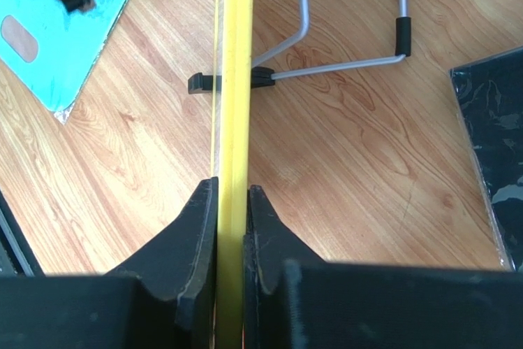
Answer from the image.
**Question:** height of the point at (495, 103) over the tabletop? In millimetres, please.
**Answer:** 16 mm

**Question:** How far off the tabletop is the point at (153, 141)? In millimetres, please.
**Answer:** 0 mm

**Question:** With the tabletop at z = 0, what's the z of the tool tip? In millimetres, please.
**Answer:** 209 mm

